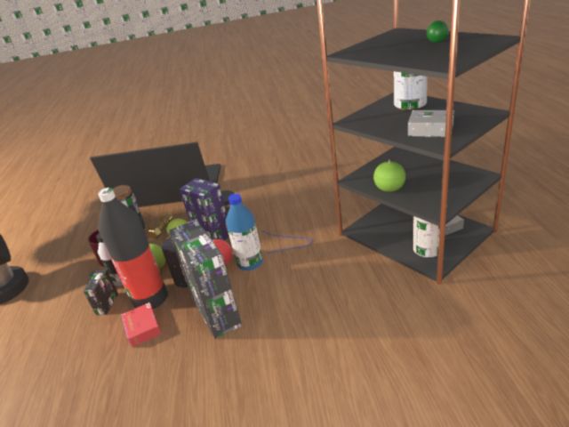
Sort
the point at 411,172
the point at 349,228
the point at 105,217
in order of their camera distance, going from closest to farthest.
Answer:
1. the point at 105,217
2. the point at 411,172
3. the point at 349,228

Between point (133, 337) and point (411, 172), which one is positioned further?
point (411, 172)

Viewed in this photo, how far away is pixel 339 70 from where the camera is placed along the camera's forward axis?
2.44 meters

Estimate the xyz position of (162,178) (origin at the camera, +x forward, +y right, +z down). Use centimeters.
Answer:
(142.8, -38.9, -11.2)

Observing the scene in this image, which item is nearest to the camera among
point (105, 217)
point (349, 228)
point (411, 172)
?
point (105, 217)

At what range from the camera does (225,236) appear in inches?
50.05

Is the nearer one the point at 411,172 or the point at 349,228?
the point at 411,172

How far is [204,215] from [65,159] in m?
1.07

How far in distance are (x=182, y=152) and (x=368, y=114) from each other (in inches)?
23.41

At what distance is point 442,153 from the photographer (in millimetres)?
854

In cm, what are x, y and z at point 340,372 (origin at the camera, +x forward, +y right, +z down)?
(86.0, 10.8, 30.4)

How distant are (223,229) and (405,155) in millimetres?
537

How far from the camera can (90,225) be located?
1453mm

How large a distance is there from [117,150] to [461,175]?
4.773 ft

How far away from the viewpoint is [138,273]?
40.11 inches

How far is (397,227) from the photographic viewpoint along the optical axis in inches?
47.03

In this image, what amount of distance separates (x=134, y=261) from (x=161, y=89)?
1879mm

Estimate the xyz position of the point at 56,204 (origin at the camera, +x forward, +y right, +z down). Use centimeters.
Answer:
(161.2, -81.9, -3.4)

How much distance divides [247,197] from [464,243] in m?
0.68

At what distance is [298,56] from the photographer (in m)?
2.81

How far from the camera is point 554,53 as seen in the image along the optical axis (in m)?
2.18

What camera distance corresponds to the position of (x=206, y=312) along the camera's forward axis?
3.049 feet

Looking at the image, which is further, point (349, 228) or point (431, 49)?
point (349, 228)
